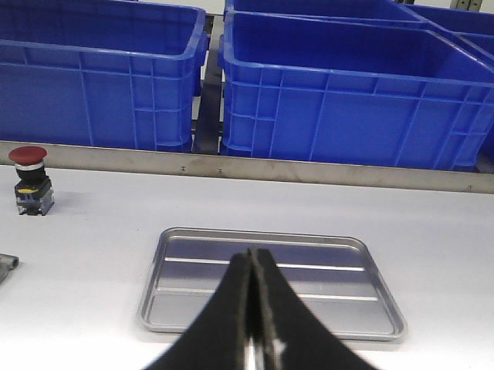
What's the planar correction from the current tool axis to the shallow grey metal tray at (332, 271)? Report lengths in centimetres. Shift 8.9 centimetres right and 16.9 centimetres down.
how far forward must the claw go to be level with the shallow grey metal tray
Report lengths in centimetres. The shallow grey metal tray: 25.1 centimetres.
